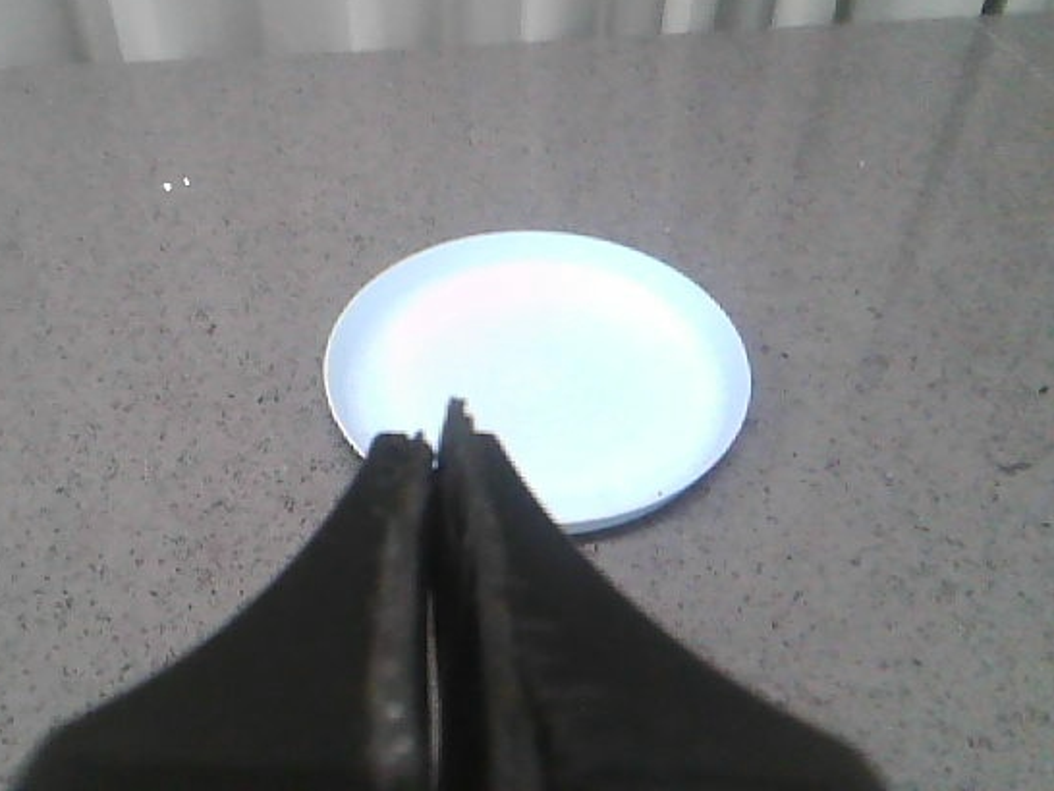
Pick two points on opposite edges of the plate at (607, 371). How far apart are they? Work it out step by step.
Actual span ≈ 18.3 cm
Edge pixels: (353, 298), (732, 438)
Span in pixels = √((732 − 353)² + (438 − 298)²) = 404 px
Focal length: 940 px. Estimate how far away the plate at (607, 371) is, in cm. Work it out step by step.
Distance from the camera = focal length × actual span ÷ span in pixels = 940 × 18.3 ÷ 404 = 42.6 cm
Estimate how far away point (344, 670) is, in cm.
6.8
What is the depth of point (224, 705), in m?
0.06
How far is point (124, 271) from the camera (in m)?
0.51
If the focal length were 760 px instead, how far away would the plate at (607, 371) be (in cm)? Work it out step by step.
Distance from the camera = focal length × actual span ÷ span in pixels = 760 × 18.3 ÷ 404 = 34.4 cm
